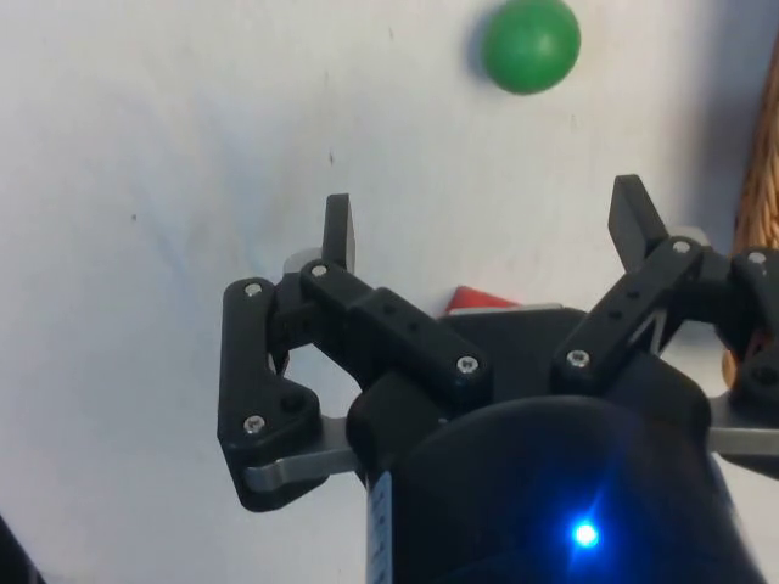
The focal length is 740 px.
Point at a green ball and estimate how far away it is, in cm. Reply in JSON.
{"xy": [531, 43], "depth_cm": 32.1}
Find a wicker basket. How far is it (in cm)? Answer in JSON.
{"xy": [758, 209], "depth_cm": 37.8}
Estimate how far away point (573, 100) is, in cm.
37.6
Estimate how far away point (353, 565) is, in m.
0.613
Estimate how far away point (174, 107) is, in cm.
36.8
